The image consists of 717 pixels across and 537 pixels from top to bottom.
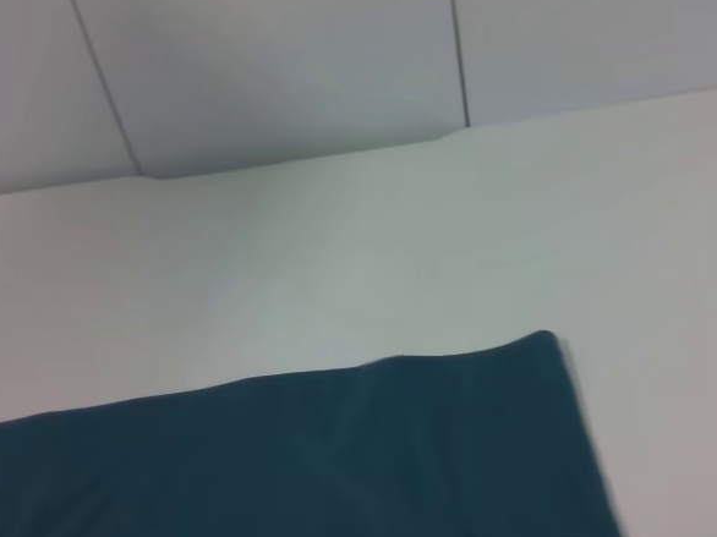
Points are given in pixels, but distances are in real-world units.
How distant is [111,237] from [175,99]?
0.178 m

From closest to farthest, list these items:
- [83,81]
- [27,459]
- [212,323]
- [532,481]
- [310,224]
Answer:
[532,481] → [27,459] → [212,323] → [310,224] → [83,81]

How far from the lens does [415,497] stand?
0.403m

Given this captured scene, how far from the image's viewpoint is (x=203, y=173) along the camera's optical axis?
902 mm

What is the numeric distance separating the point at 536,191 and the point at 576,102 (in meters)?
0.169

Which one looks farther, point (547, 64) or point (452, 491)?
point (547, 64)

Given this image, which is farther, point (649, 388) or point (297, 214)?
point (297, 214)

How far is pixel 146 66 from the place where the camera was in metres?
0.828

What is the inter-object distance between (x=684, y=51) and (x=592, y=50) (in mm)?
89

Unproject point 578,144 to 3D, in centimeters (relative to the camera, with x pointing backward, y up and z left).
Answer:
(-73.4, 12.3, -21.8)

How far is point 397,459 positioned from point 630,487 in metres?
0.127

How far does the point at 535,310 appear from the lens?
52.4 centimetres

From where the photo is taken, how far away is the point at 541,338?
19.45 inches

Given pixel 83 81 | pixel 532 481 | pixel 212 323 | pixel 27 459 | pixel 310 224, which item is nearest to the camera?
pixel 532 481

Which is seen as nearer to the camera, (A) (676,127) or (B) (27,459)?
(B) (27,459)

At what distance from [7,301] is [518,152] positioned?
516 millimetres

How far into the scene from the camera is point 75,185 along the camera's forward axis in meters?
0.941

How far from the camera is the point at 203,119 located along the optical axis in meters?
0.857

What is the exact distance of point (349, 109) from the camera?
0.818m

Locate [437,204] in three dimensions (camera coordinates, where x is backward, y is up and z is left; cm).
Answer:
(-69.5, 6.0, -7.4)

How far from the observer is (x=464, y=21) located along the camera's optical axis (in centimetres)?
74.2

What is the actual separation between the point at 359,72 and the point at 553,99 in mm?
208

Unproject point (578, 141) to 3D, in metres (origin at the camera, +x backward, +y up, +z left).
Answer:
(-0.742, 0.128, -0.220)
